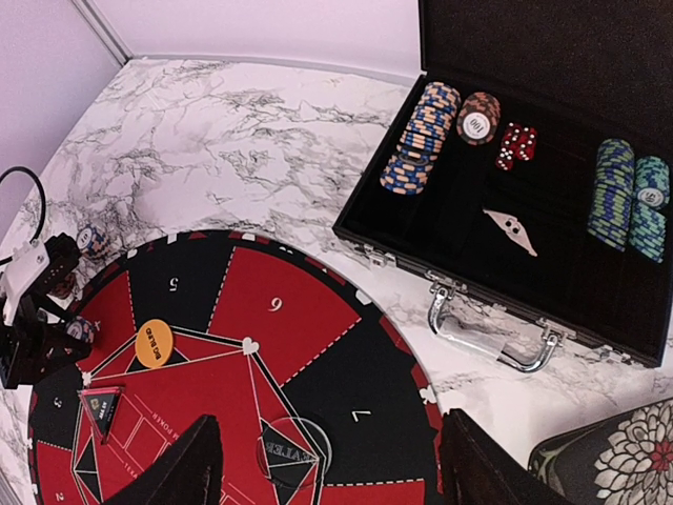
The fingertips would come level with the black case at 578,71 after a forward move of 229 millimeters.
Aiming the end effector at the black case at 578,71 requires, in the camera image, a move up.
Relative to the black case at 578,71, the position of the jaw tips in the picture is lower.
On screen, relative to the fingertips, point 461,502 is lower.
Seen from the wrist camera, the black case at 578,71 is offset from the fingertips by 227 millimeters to the right.
